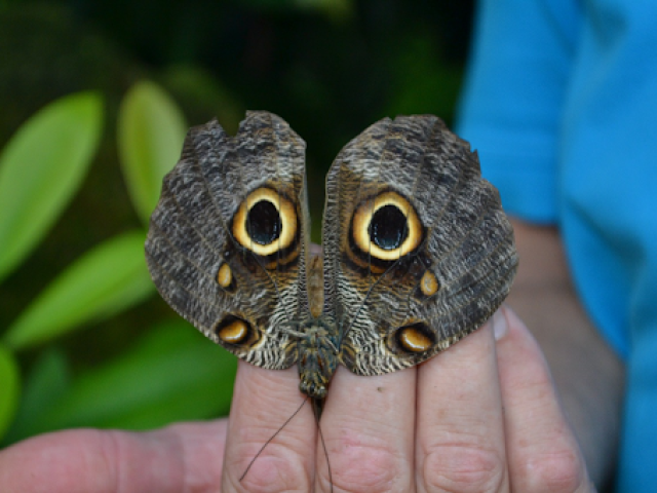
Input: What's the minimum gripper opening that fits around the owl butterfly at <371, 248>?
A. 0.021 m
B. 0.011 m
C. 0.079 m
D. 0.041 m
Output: C
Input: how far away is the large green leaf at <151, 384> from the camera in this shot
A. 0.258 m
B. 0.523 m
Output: A
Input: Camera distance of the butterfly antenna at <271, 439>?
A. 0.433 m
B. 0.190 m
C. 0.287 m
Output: B
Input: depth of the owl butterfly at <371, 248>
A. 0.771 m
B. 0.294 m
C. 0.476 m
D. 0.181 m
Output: D
